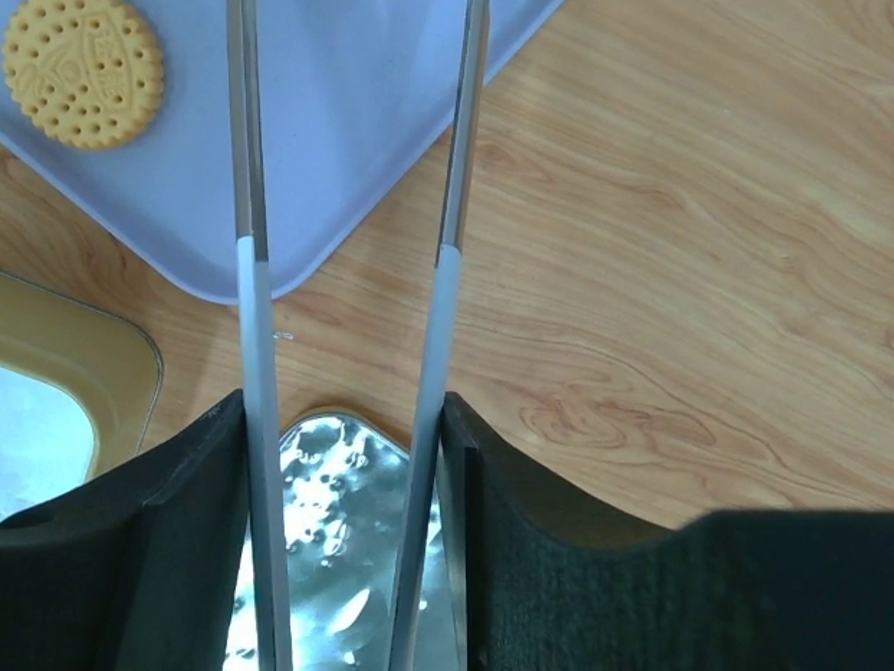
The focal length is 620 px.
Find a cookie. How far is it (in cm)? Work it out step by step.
Pixel: (82, 52)
Endpoints: (3, 66), (161, 66)
Span in the image = 161 - 3 = 158 px
Physical span ≈ 4.8 cm
Distance from the camera = focal length × physical span / span in the image = 620 × 4.8 / 158 = 18.8 cm
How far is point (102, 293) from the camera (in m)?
0.23
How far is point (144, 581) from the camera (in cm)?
7.3
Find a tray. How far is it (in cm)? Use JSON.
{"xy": [361, 38], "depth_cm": 19.9}
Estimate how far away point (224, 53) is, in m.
0.20
